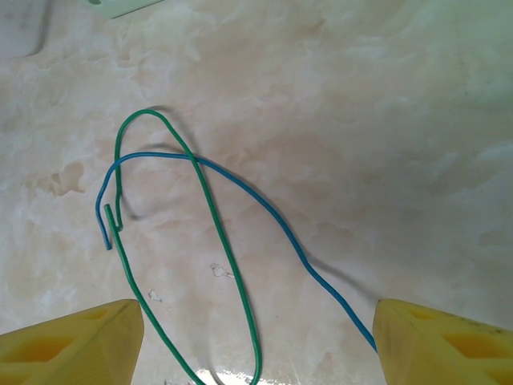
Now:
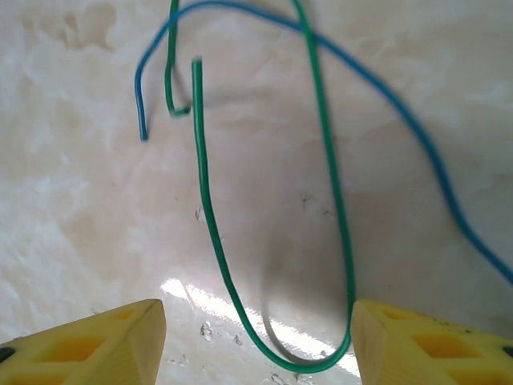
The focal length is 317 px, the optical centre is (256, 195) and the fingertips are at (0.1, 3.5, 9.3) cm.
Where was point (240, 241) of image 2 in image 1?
[181, 308]
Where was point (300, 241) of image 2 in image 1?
[216, 298]
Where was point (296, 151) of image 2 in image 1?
[202, 236]
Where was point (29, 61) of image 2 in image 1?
[31, 210]
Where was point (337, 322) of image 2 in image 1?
[250, 353]
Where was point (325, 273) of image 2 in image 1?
[235, 318]
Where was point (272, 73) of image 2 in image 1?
[180, 187]
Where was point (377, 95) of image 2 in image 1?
[241, 189]
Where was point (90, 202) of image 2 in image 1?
[79, 303]
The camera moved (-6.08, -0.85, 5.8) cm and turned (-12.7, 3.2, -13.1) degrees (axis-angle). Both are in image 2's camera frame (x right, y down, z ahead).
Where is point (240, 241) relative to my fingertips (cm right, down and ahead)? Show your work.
Same point in image 1: (181, 308)
Lens distortion: small
With the camera's turn undone = (181, 308) rotated by (12.7, -3.2, 13.1) degrees = (151, 214)
Disparity in x = 151 − 240 = -89 px
Pixels from centre = 151 − 256 = -105 px
Depth = (focal length × move right − pixels from centre × move ahead) ÷ disparity = (317 × (-6.08) − (-105) × 5.8) ÷ (-89) = (-1927.36 − (-609)) ÷ (-89) = -1318.36 ÷ (-89) = 14.8 cm
Right of the camera = (x − centre x) × depth ÷ focal length = (240 − 256) × 14.8 ÷ 317 = -0.7 cm
Down from the camera = (y − centre y) × depth ÷ focal length = (241 − 195) × 14.8 ÷ 317 = 2.1 cm
From the fingertips = (right, down, depth) − fingertips = (-0.7, 2.1, 14.8) − (0.1, 3.5, 9.3) = (-0.8, -1.4, 5.5) cm
Between the fingers? no
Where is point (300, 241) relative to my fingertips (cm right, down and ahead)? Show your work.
Same point in image 1: (216, 298)
Lens distortion: small
With the camera's turn undone = (216, 298) rotated by (12.7, -3.2, 13.1) degrees = (186, 212)
Disparity in x = 186 − 300 = -114 px
Pixels from centre = 186 − 256 = -70 px
Depth = (focal length × move right − pixels from centre × move ahead) ÷ disparity = (317 × (-6.08) − (-70) × 5.8) ÷ (-114) = (-1927.36 − (-406)) ÷ (-114) = -1521.36 ÷ (-114) = 13.3 cm
Right of the camera = (x − centre x) × depth ÷ focal length = (300 − 256) × 13.3 ÷ 317 = 1.8 cm
Down from the camera = (y − centre y) × depth ÷ focal length = (241 − 195) × 13.3 ÷ 317 = 1.9 cm
From the fingertips = (right, down, depth) − fingertips = (1.8, 1.9, 13.3) − (0.1, 3.5, 9.3) = (1.7, -1.6, 4.0) cm
Between the fingers? no
